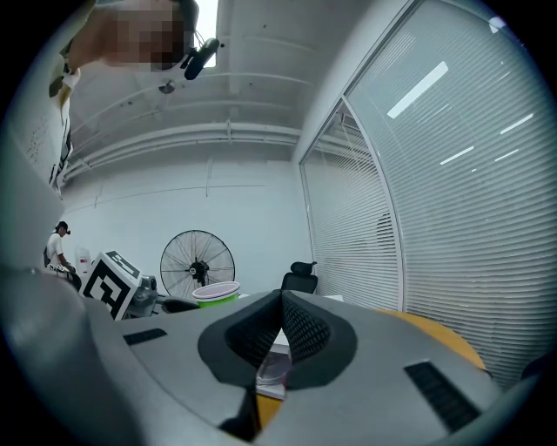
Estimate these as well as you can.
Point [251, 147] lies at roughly 213 centimeters from the camera.
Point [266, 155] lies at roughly 216 centimeters from the camera.
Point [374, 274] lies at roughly 78 centimeters from the camera.
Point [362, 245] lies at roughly 90 centimeters from the camera.
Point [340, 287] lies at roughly 114 centimeters from the camera.
